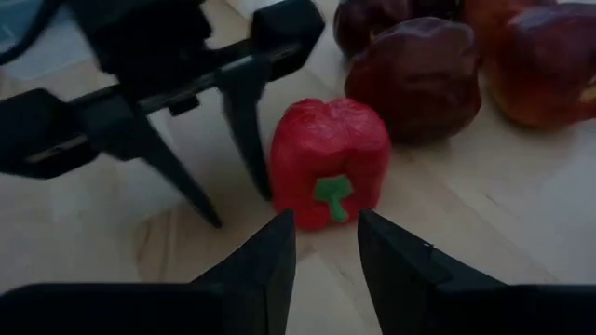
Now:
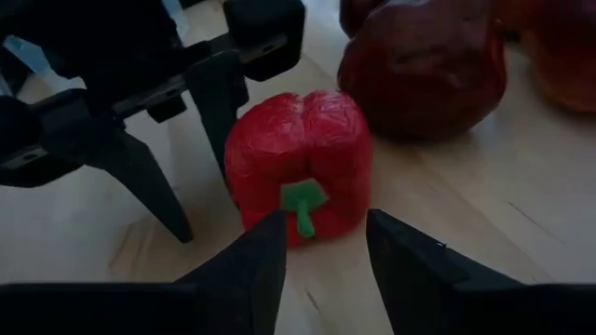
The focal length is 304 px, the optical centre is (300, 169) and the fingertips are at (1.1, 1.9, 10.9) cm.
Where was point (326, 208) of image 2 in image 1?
[349, 199]
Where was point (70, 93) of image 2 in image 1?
[109, 90]
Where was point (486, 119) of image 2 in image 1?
[465, 128]
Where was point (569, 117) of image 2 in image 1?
[517, 129]
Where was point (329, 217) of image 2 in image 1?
[351, 206]
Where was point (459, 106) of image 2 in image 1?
[452, 118]
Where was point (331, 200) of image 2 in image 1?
[355, 192]
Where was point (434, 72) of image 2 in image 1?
[439, 92]
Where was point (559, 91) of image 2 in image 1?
[514, 109]
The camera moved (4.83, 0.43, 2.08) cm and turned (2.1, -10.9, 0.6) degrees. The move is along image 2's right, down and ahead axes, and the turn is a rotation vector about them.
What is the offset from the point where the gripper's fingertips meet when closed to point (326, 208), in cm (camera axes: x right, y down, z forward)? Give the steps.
In image 1: (349, 199)
Lens distortion: small
With the camera's turn undone = (349, 199) rotated by (-2.1, 10.9, -0.6) degrees = (412, 211)
Parallax in x = 412 - 326 = 86 px
Pixels from centre = 412 - 300 = 112 px
Depth = (focal length × move right - pixels from centre × move ahead) / parallax = (304 × 4.83 - 112 × 2.08) / 86 = (1468.32 - 232.96) / 86 = 1235.36 / 86 = 14.4 cm
Right of the camera = (x - centre x) × depth / focal length = (326 - 300) × 14.4 / 304 = 1.2 cm
Down from the camera = (y - centre y) × depth / focal length = (208 - 169) × 14.4 / 304 = 1.8 cm
From the fingertips = (right, down, depth) - fingertips = (1.2, 1.8, 14.4) - (1.1, 1.9, 10.9) = (0.1, -0.1, 3.5) cm
If I closed now, would that point be between the fingertips? no
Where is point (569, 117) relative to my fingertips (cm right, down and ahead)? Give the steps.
In image 1: (517, 129)
Lens distortion: small
With the camera's turn undone = (517, 129) rotated by (-2.1, 10.9, -0.6) degrees = (618, 131)
Parallax in x = 618 - 569 = 49 px
Pixels from centre = 618 - 300 = 318 px
Depth = (focal length × move right - pixels from centre × move ahead) / parallax = (304 × 4.83 - 318 × 2.08) / 49 = (1468.32 - 661.44) / 49 = 806.88 / 49 = 16.5 cm
Right of the camera ≈ 14.8 cm
Down from the camera ≈ -2.9 cm
From the fingertips = (right, down, depth) - fingertips = (14.8, -2.9, 16.5) - (1.1, 1.9, 10.9) = (13.7, -4.8, 5.6) cm
If I closed now, would that point be between the fingertips? no
